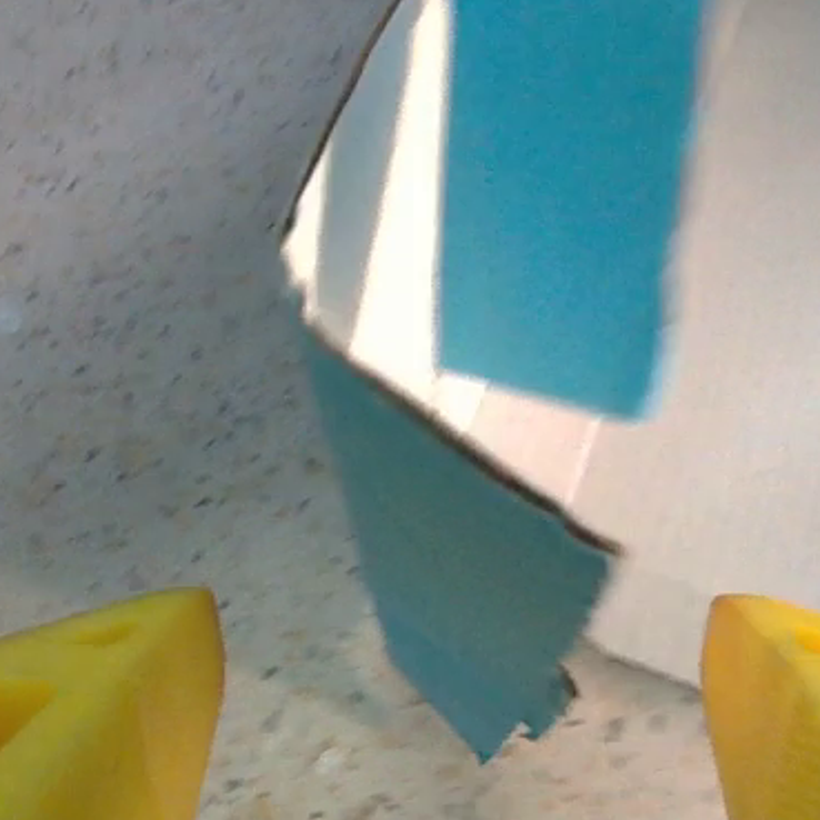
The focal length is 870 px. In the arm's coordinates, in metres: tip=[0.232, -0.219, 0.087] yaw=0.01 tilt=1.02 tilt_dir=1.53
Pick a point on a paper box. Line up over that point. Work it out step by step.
Paper box: at (481, 241)
Going straight down, the gripper lands at: (431, 727)
Gap right in the image ≈ -0.002 m
Gap up in the image ≈ 0.023 m
Image right, in the arm's axes = (cos(yaw), sin(yaw)) = (cos(0.01), sin(0.01)) = (1.000, 0.010)
Image up, in the arm's axes = (-sin(yaw), cos(yaw)) = (-0.010, 1.000)
Move = gap right × image right + gap up × image up = -0.002 × (1.000, 0.010) + 0.023 × (-0.010, 1.000) = (-0.002, 0.023) m
New position = tip + move = (0.232, -0.219) + (-0.002, 0.023) = (0.230, -0.196) m
Length of the move = √((-0.002)² + 0.023²) = 0.023 m
Lined up already (within 0.02 m)? 0.023 ≥ 0.02, so no
